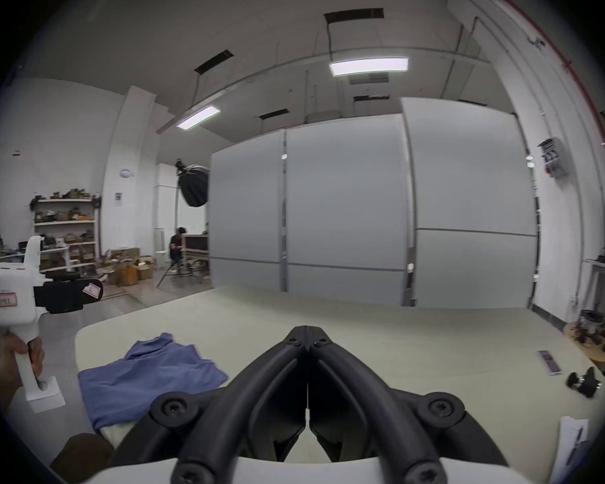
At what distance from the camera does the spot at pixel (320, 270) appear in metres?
~1.53 m

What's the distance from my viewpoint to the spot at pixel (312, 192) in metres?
~1.53 m

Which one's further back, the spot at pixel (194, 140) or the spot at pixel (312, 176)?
The spot at pixel (194, 140)

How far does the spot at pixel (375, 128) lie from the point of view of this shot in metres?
~1.30 m

